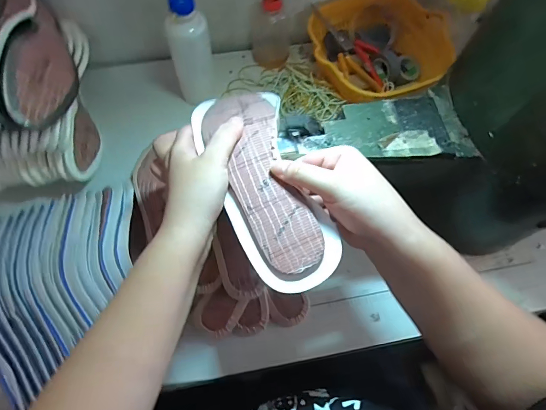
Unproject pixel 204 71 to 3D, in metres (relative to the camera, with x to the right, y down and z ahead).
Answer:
(-0.102, -0.197, 0.508)

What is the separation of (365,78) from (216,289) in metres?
0.41

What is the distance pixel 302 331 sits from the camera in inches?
17.38

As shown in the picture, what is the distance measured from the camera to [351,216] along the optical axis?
0.28m

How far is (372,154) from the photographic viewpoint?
0.34m

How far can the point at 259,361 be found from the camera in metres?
0.42

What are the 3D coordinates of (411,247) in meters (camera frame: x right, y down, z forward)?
(0.109, 0.033, 0.270)

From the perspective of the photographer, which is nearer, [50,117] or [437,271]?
[437,271]

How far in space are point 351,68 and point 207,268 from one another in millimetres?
397

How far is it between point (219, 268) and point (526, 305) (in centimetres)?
42.2

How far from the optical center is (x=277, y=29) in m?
0.55

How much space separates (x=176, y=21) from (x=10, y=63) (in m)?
0.19

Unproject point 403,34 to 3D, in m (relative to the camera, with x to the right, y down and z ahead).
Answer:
(0.225, -0.293, 0.592)

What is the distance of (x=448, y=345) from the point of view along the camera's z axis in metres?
0.30

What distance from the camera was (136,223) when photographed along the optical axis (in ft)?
1.45

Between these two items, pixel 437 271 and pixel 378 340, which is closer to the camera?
pixel 437 271

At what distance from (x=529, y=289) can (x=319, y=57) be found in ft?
1.46

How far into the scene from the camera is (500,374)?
0.913 feet

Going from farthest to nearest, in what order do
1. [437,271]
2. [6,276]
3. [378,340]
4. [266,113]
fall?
1. [378,340]
2. [6,276]
3. [266,113]
4. [437,271]

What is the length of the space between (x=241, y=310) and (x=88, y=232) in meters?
0.21

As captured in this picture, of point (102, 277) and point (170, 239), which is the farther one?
point (102, 277)

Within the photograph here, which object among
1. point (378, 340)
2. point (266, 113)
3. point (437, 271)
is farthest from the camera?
point (378, 340)

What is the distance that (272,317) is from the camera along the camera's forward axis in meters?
0.44
